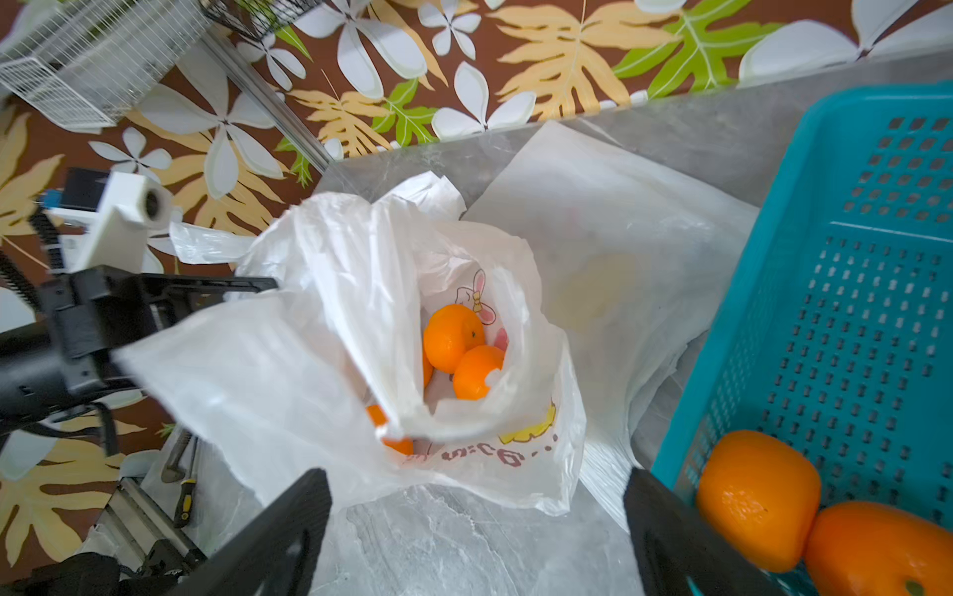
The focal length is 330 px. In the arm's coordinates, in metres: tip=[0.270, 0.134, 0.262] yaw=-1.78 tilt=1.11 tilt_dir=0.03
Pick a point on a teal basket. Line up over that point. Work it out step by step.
Teal basket: at (825, 367)
Going straight down, the gripper lands at: (601, 524)
Gap right in the image ≈ 0.191 m
Gap up in the image ≈ 0.097 m
Image right, in the arm's axes = (cos(yaw), sin(yaw)) = (cos(-1.78), sin(-1.78)) = (-0.208, -0.978)
Image up, in the arm's axes = (-sin(yaw), cos(yaw)) = (0.978, -0.208)
Move = gap right × image right + gap up × image up = 0.191 × (-0.208, -0.978) + 0.097 × (0.978, -0.208) = (0.055, -0.207) m
Target = tip + move = (0.270, 0.134) + (0.055, -0.207) = (0.325, -0.073) m
Length of the move = √(0.055² + (-0.207)²) = 0.214 m
Lined up before moving (within 0.02 m)? 0.214 ≥ 0.02, so no
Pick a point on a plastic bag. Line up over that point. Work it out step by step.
Plastic bag: at (637, 237)
Going straight down, the gripper lands at: (601, 524)
Gap right in the image ≈ 0.090 m
Gap up in the image ≈ 0.246 m
Image right, in the arm's axes = (cos(yaw), sin(yaw)) = (cos(-1.78), sin(-1.78)) = (-0.208, -0.978)
Image up, in the arm's axes = (-sin(yaw), cos(yaw)) = (0.978, -0.208)
Move = gap right × image right + gap up × image up = 0.090 × (-0.208, -0.978) + 0.246 × (0.978, -0.208) = (0.222, -0.139) m
Target = tip + move = (0.270, 0.134) + (0.222, -0.139) = (0.492, -0.005) m
Length of the move = √(0.222² + (-0.139)²) = 0.262 m
Lined up before moving (within 0.02 m)? 0.262 ≥ 0.02, so no
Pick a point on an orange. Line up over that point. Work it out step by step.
Orange: at (759, 485)
Going straight down, the gripper lands at: (601, 524)
Gap right in the image ≈ 0.105 m
Gap up in the image ≈ 0.015 m
Image right, in the arm's axes = (cos(yaw), sin(yaw)) = (cos(-1.78), sin(-1.78)) = (-0.208, -0.978)
Image up, in the arm's axes = (-sin(yaw), cos(yaw)) = (0.978, -0.208)
Move = gap right × image right + gap up × image up = 0.105 × (-0.208, -0.978) + 0.015 × (0.978, -0.208) = (-0.007, -0.106) m
Target = tip + move = (0.270, 0.134) + (-0.007, -0.106) = (0.263, 0.028) m
Length of the move = √((-0.007)² + (-0.106)²) = 0.106 m
Lined up before moving (within 0.02 m)? 0.106 ≥ 0.02, so no
